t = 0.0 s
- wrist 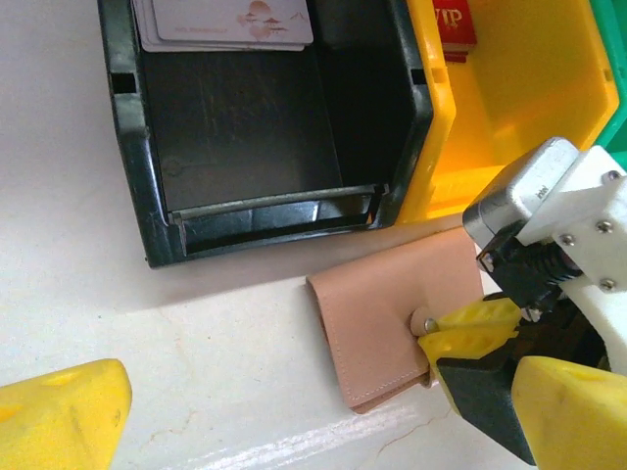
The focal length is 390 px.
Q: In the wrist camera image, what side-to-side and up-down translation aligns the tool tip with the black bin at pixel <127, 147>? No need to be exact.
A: left: 60 mm / up: 44 mm
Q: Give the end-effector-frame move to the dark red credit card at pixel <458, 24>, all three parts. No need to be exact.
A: right: 96 mm / up: 88 mm / forward: 230 mm
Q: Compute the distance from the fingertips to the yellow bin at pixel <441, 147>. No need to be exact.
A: 121 mm
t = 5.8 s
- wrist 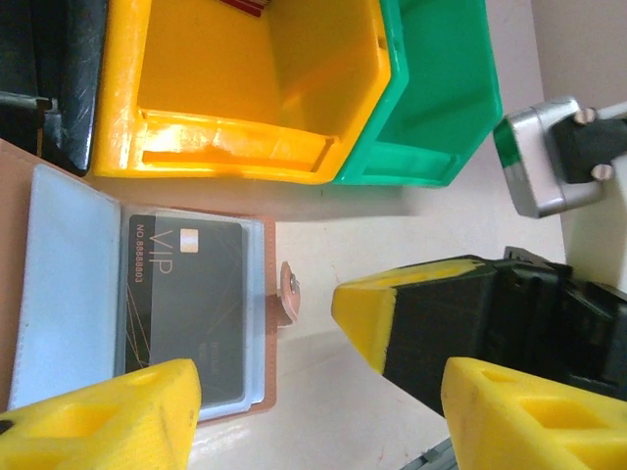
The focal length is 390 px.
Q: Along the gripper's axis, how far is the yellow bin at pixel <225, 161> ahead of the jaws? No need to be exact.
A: 98 mm
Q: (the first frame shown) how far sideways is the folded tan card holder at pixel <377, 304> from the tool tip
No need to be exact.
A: right: 33 mm
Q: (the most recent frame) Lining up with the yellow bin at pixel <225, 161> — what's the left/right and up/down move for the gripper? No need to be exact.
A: left: 41 mm / up: 27 mm
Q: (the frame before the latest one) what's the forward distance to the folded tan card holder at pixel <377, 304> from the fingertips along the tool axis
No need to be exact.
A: 107 mm
